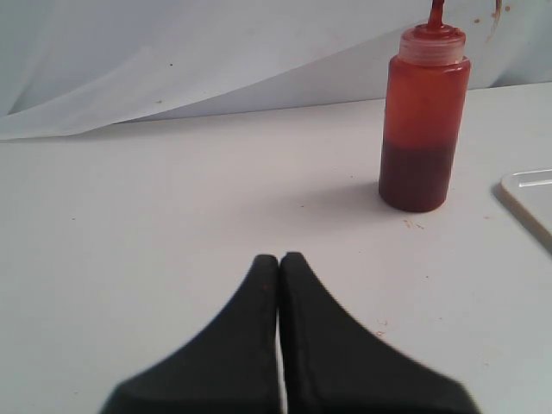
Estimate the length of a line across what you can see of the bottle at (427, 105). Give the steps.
Physical size ≈ 7.2 cm
Edges: (385, 98), (461, 112)
Size in the image = √((461 - 385)² + (112 - 98)²) = 77 px
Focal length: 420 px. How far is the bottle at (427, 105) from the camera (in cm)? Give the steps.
Distance = focal length · physical size / size in the image = 420 · 7.2 / 77 = 39.3 cm
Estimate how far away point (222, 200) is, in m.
0.496
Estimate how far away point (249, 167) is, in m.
0.555
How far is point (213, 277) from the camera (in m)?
0.391
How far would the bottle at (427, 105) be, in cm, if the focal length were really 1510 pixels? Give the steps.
Distance = focal length · physical size / size in the image = 1510 · 7.2 / 77 = 141.2 cm
